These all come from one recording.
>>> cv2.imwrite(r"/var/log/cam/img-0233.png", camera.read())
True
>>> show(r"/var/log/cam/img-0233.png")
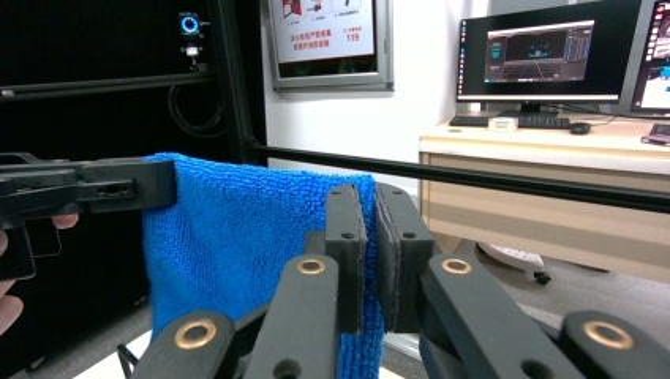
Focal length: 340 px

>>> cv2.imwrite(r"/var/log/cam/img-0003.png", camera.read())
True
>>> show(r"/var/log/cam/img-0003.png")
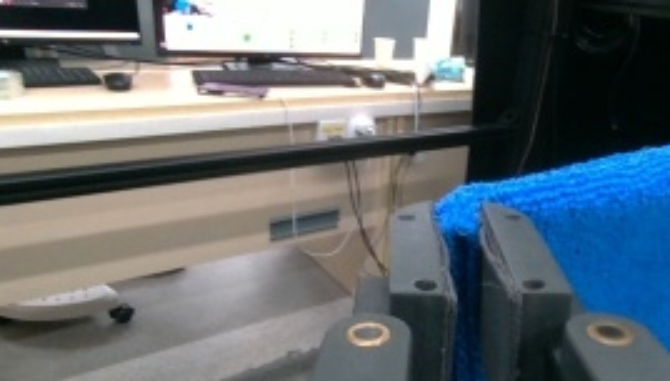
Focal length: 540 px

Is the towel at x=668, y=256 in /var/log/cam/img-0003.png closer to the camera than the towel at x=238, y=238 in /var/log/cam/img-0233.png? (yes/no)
Yes
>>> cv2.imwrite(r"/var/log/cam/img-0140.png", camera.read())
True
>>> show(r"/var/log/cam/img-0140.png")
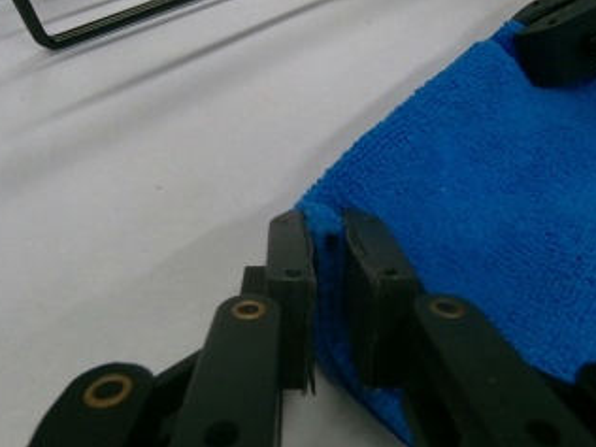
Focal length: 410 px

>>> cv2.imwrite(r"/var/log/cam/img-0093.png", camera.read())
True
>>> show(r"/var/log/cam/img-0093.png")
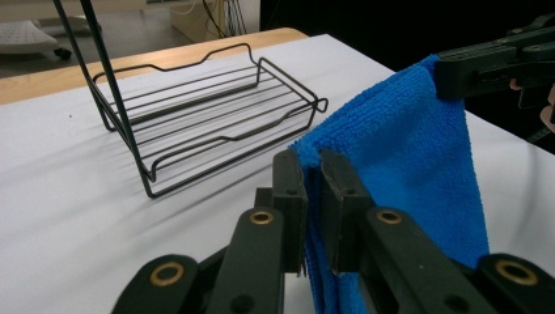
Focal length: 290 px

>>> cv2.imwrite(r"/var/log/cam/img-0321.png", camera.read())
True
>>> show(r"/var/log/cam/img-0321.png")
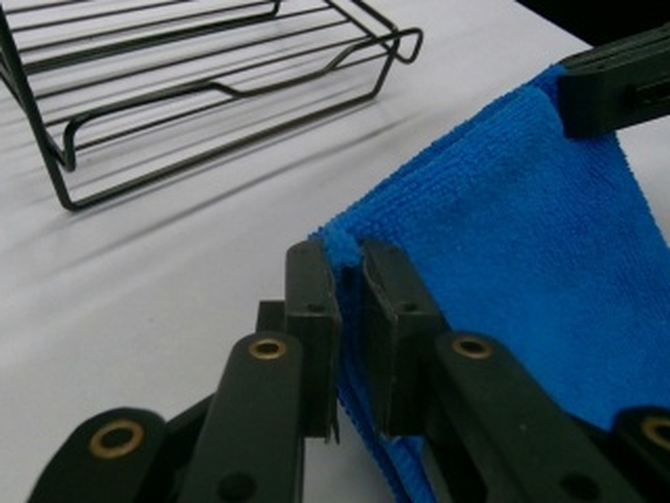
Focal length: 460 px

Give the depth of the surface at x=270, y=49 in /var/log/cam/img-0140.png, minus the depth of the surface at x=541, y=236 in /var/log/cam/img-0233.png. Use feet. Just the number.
-3.5
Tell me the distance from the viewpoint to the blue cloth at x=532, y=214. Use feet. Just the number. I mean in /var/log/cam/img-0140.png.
0.4
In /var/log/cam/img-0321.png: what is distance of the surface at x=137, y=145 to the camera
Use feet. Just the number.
0.7
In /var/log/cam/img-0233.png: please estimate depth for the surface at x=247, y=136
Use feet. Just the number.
4.8
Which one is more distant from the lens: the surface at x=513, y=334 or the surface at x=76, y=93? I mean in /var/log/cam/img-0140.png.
surface at x=76, y=93
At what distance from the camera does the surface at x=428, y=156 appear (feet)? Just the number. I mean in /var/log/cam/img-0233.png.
4.4
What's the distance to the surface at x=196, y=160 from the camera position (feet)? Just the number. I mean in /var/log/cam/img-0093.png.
0.9
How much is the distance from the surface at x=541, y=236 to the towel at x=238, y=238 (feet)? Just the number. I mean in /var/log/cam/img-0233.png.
4.4
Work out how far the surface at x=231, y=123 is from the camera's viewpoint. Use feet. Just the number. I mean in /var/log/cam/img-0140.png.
0.4
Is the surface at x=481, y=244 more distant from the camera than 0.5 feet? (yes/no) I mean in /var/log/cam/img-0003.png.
No
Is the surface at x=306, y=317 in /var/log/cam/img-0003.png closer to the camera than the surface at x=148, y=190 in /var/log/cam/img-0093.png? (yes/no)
No
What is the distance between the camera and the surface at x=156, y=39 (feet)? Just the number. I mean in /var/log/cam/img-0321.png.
0.9
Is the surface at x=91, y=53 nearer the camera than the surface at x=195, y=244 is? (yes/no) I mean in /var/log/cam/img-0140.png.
No
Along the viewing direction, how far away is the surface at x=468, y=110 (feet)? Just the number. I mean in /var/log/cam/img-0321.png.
1.0
